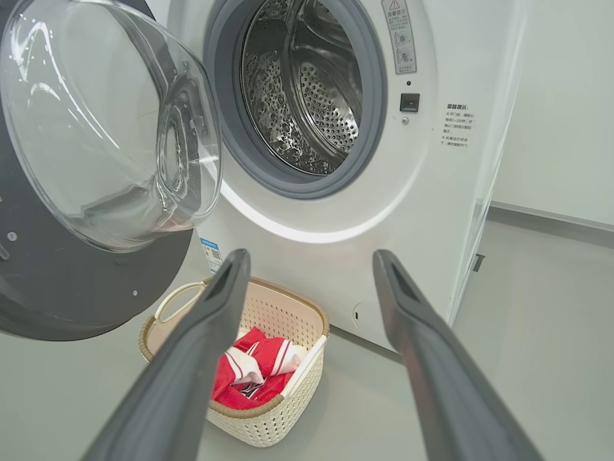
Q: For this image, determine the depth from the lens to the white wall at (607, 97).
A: 27.5 inches
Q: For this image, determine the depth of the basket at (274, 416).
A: 15.6 inches
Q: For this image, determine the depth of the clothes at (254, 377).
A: 18.8 inches
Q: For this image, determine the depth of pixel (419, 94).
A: 14.6 inches
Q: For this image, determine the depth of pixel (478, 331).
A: 25.1 inches
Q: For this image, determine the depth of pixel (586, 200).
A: 32.1 inches
